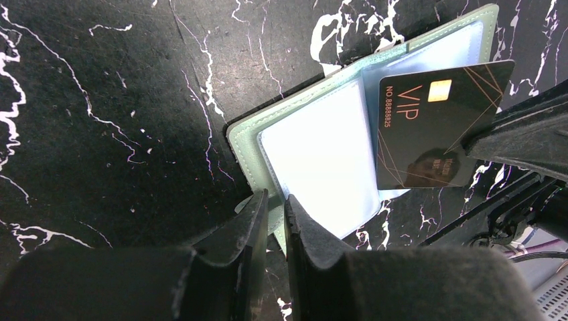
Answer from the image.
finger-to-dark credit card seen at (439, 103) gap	9.2cm
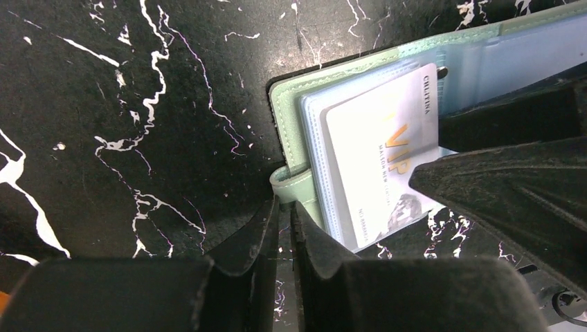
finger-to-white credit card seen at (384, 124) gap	6.1cm
